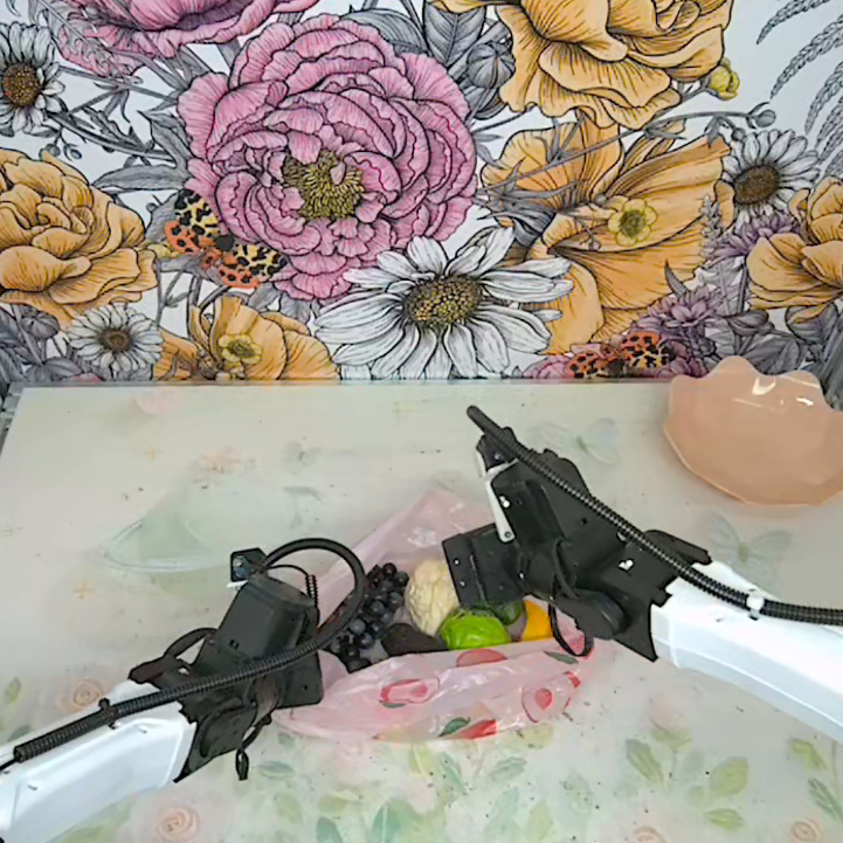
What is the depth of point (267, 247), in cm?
110.9
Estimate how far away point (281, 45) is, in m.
0.922
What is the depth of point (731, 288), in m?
1.163
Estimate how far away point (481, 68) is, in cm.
94.2
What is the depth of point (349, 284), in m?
1.154
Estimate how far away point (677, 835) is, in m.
0.857
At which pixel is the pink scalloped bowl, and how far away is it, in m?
(764, 439), 1.138 m
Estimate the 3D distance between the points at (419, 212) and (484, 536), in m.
0.475
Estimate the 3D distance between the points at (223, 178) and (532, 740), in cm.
71.6
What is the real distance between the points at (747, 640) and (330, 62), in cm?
71.9
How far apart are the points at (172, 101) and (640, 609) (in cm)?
73.4
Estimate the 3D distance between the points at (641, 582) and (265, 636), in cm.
28.7
